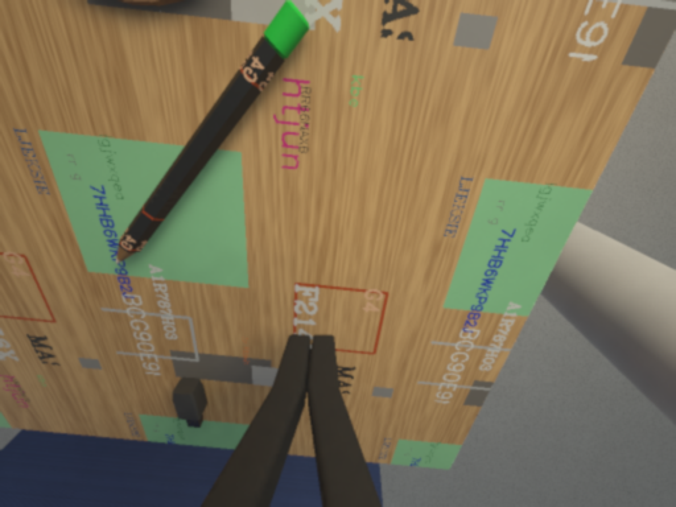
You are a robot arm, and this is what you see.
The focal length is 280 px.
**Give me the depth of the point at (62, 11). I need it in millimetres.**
about 96 millimetres

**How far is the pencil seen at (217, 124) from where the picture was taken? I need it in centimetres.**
about 10.2 centimetres

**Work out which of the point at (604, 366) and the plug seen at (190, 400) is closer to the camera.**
the plug seen at (190, 400)

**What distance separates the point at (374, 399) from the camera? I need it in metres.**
about 0.181 metres

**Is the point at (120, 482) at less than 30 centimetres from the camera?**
no

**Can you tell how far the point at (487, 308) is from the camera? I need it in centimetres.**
about 14.6 centimetres

